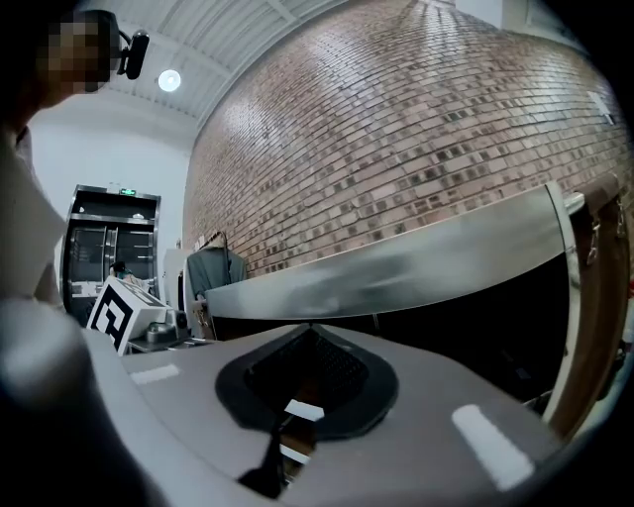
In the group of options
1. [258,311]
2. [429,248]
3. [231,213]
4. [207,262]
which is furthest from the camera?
[231,213]

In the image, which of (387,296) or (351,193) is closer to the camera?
(387,296)

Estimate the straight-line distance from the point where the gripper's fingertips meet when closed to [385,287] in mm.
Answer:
96

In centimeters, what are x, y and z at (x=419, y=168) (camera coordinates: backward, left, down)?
(-53.0, -46.5, -36.4)

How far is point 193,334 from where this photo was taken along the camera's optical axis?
2.120 feet

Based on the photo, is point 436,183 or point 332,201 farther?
point 332,201

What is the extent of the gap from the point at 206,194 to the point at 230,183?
30.09 inches

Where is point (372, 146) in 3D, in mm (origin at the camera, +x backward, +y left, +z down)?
(-638, -299, -534)

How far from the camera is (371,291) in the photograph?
15.8 centimetres

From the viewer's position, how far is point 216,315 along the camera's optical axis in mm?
363

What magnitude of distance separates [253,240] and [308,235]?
1.709 ft

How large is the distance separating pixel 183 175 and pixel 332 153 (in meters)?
4.039

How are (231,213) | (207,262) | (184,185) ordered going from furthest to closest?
(184,185)
(231,213)
(207,262)

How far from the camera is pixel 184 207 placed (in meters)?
2.587

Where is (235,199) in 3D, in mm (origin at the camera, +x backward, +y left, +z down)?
(-1293, 746, -496)

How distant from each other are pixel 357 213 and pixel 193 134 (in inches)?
206.75

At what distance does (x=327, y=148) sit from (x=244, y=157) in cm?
96.1

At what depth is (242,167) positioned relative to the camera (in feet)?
4.150

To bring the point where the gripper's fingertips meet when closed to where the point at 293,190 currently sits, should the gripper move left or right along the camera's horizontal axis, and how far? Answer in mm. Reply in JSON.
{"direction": "left", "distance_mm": 119}

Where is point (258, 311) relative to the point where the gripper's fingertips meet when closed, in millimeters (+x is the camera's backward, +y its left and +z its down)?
(-151, 96, 58)

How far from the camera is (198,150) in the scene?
2498 millimetres

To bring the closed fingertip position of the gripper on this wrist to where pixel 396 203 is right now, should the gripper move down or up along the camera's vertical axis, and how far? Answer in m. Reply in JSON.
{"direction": "up", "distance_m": 0.263}

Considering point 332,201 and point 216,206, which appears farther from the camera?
point 216,206

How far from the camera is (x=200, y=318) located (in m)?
0.476

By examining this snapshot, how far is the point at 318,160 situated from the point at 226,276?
3.017ft

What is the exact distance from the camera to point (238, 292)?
0.965 ft

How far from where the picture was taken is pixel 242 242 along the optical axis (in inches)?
47.06
